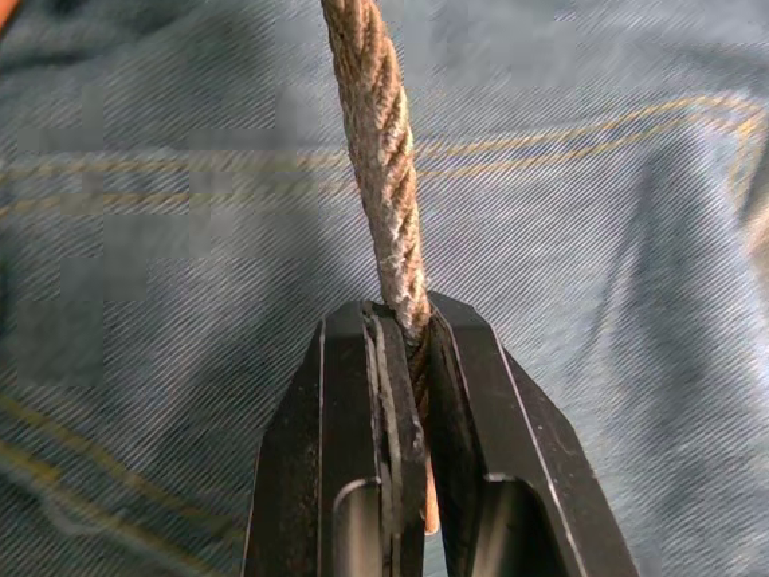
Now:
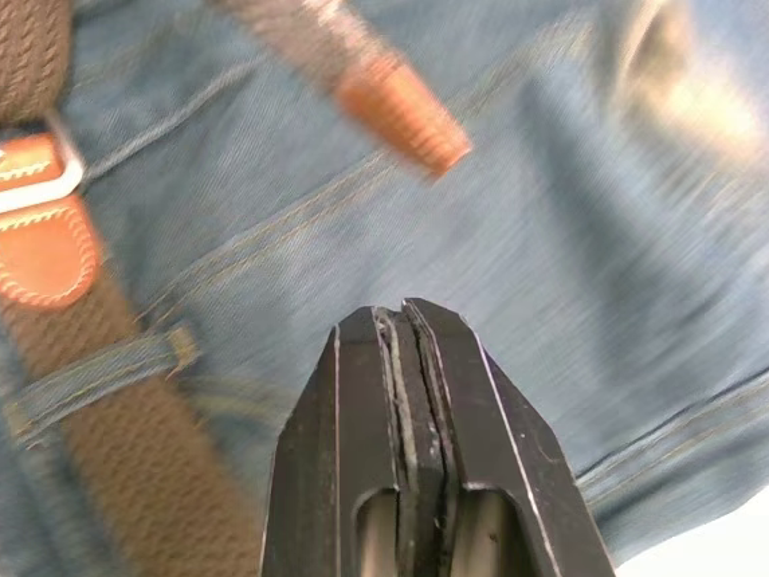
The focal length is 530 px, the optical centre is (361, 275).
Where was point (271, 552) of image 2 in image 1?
on the gripper
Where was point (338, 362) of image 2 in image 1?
on the gripper
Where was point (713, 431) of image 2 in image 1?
out of view
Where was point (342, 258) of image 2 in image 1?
hidden
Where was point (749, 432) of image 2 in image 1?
out of view
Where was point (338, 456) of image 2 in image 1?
on the gripper
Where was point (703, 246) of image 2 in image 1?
out of view
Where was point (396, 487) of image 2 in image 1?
on the gripper
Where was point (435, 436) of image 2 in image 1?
on the gripper
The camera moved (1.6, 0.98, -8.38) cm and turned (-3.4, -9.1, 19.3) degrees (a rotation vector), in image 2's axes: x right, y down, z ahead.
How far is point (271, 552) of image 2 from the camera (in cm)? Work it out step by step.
In image 1: it moves with the camera, so can't triangulate
Depth ≈ 5.5 cm
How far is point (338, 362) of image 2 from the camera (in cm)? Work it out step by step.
In image 1: it moves with the camera, so can't triangulate
Depth ≈ 7.2 cm
